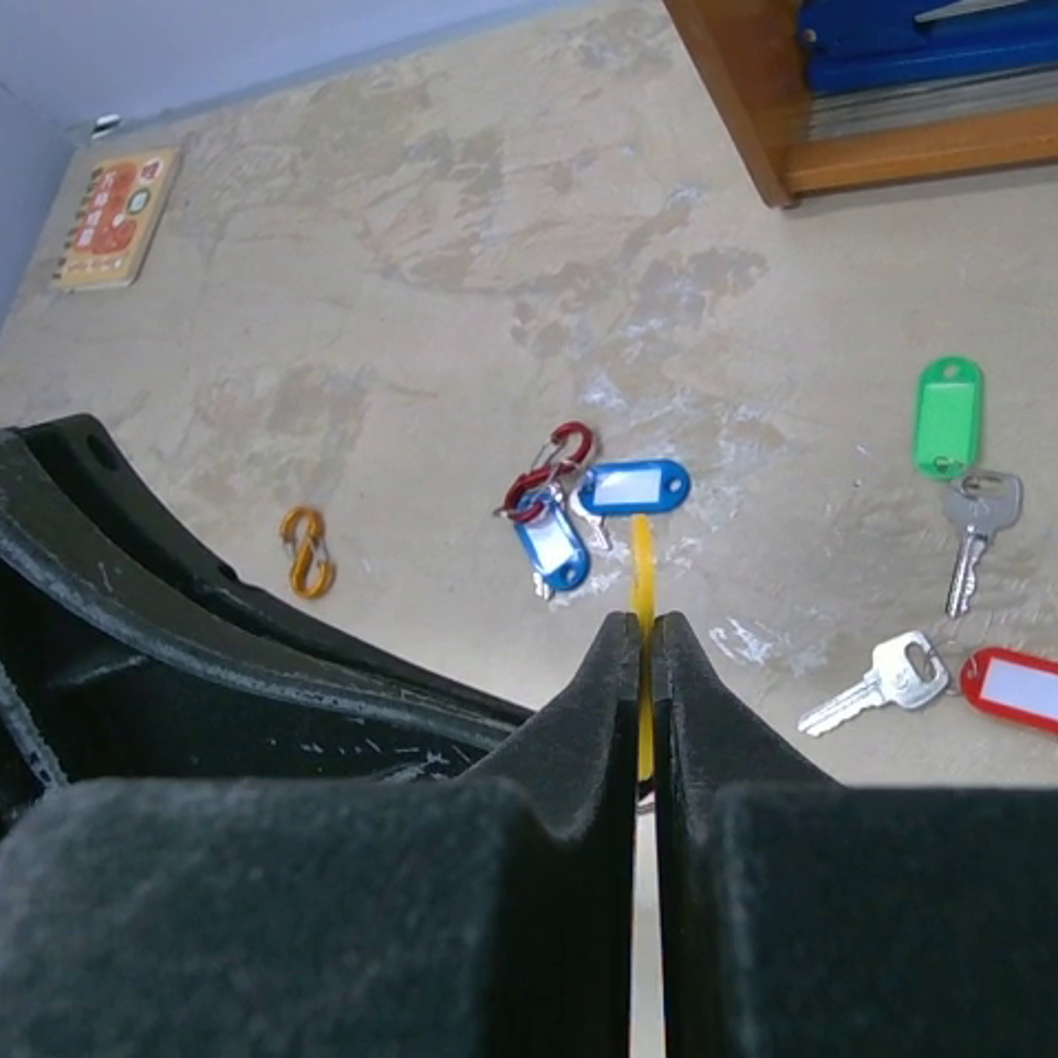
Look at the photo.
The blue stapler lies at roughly fourteen inches from the camera.
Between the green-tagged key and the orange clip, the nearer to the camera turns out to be the green-tagged key.
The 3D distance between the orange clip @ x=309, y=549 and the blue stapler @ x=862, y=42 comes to thirteen inches.
